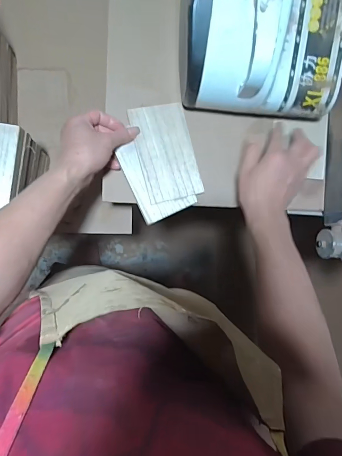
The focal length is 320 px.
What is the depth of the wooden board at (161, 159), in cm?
54.4
